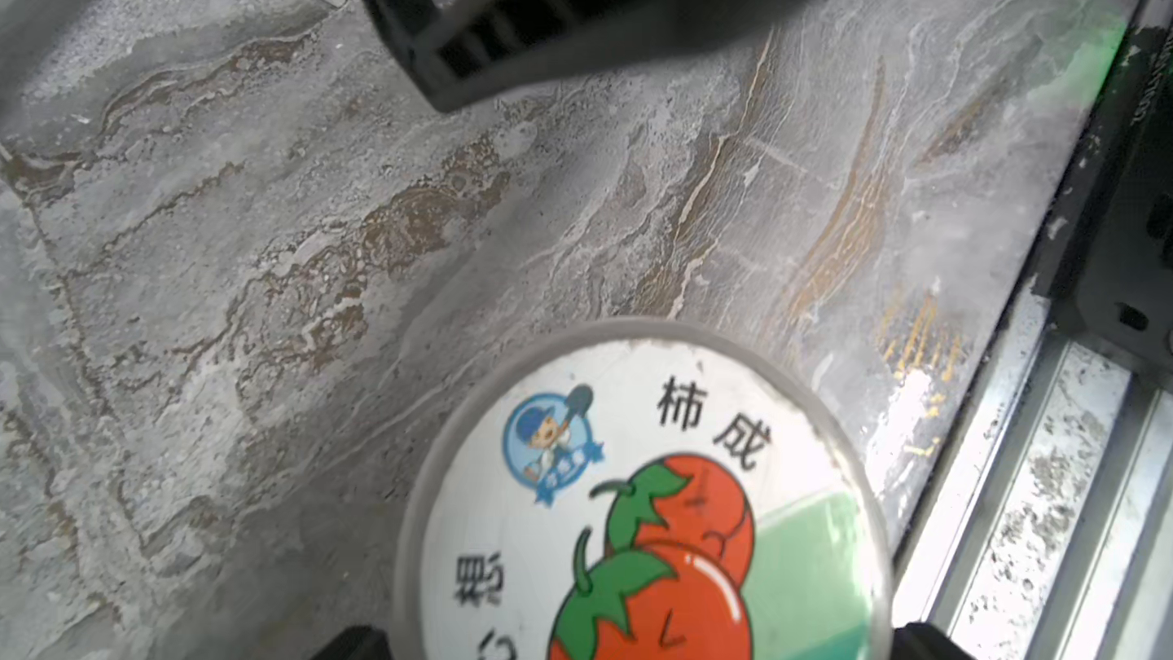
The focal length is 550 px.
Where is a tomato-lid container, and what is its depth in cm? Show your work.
Location: (643, 622)
Endpoints: (394, 585), (889, 594)
Size in pixels = sqrt((889 - 394)^2 + (594 - 585)^2) = 495 px
Actual size ≈ 8.3 cm
Depth = focal length * actual size / size in pixels = 550 * 8.3 / 495 = 9.2 cm
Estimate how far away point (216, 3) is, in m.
0.217
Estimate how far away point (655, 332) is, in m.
0.100
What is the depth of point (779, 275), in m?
0.186
